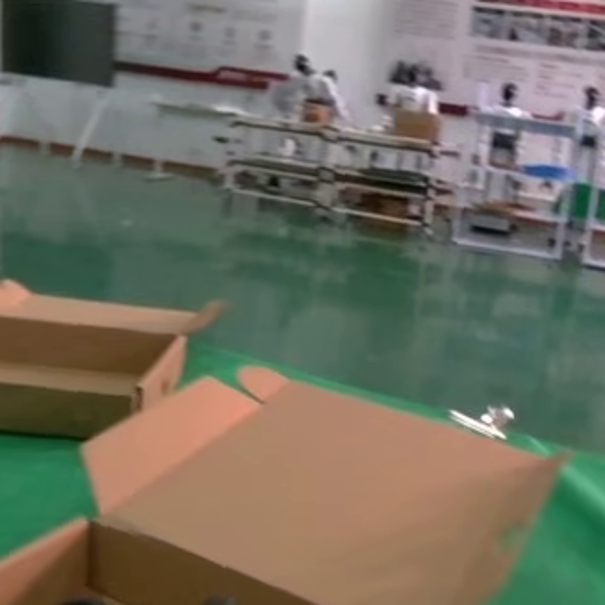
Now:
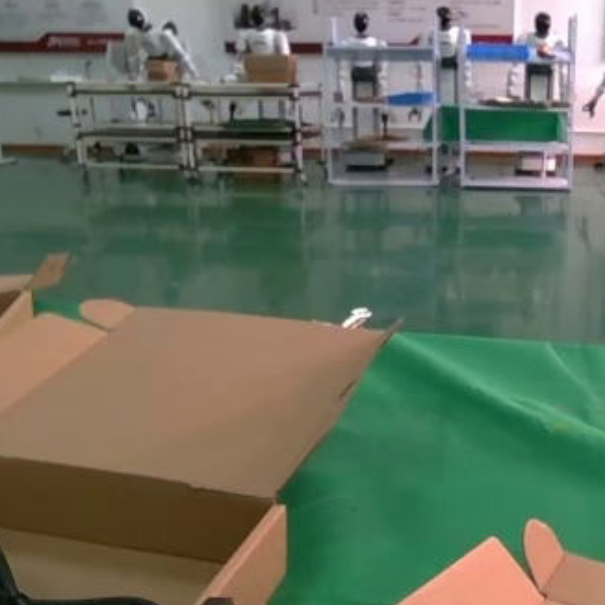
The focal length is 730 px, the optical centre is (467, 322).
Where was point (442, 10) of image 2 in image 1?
[590, 90]
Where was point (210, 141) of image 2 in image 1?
[347, 185]
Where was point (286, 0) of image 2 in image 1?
[441, 63]
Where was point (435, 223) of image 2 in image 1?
[549, 296]
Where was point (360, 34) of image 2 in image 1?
[506, 103]
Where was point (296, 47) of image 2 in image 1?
[443, 107]
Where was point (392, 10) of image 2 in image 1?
[540, 84]
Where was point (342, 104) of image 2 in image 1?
[477, 167]
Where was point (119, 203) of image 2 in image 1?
[253, 229]
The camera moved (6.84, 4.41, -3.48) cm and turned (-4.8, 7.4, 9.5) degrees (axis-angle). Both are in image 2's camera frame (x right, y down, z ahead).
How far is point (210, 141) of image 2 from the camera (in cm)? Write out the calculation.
Same point in image 1: (347, 185)
Lens distortion: small
Without the rotation = (347, 185) rotated by (4.8, -7.4, -9.5) degrees = (217, 146)
Parallax in x = 217 - 210 = 7 px, too small to triangulate
Depth ≈ 530.5 cm
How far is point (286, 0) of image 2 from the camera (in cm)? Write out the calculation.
Same point in image 1: (441, 63)
Lens distortion: small
Without the rotation = (441, 63) rotated by (4.8, -7.4, -9.5) degrees = (293, 3)
Parallax in x = 293 - 286 = 7 px, too small to triangulate
Depth ≈ 553.9 cm
